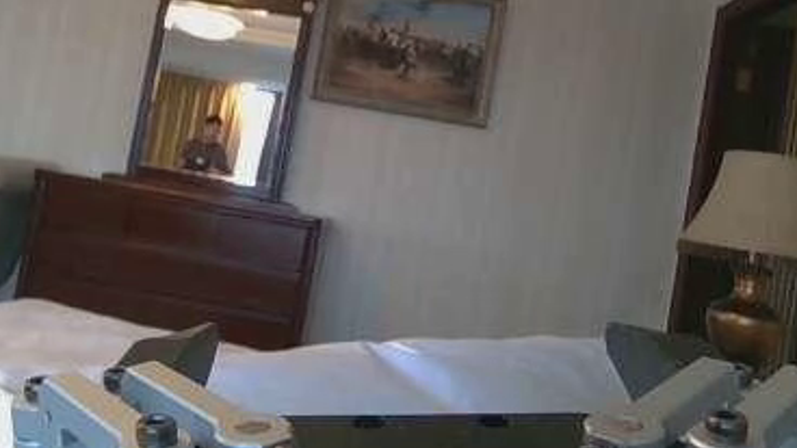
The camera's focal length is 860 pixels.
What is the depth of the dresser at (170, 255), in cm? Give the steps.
Actual span ≈ 110.3 cm
Edges: (31, 228), (311, 284)
Apparent span = √((311 - 31)² + (284 - 228)²) = 286 px
Distance from the camera = focal length × actual span / apparent span = 860 × 110.3 / 286 = 331.7 cm
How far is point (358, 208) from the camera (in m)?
3.694
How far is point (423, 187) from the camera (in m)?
3.693
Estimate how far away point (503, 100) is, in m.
3.709
